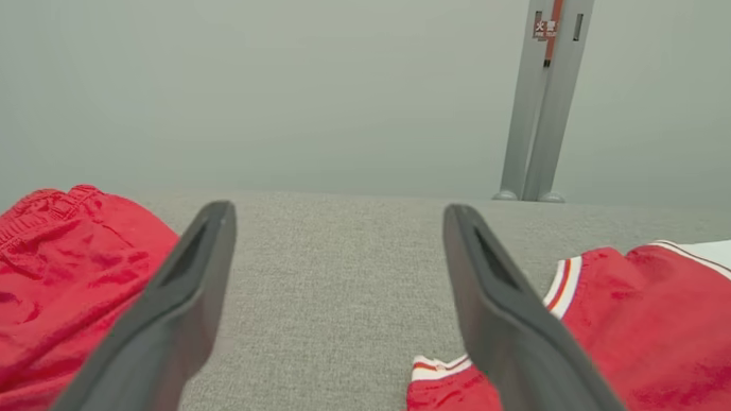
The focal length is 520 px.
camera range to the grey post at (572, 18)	26.7 inches
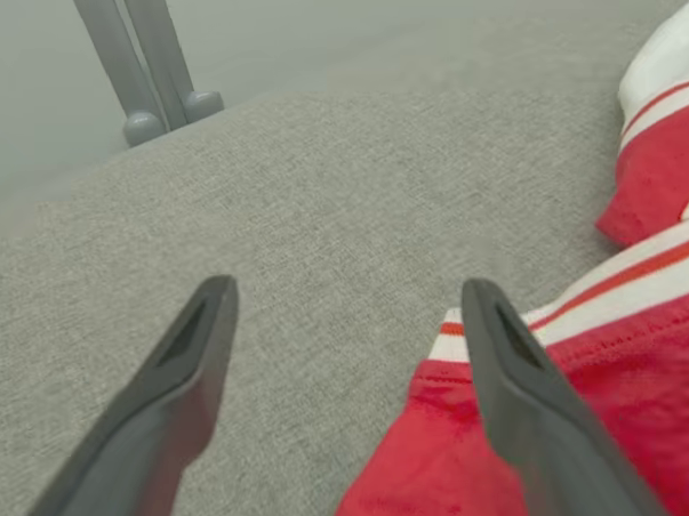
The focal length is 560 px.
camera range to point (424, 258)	7.9 inches
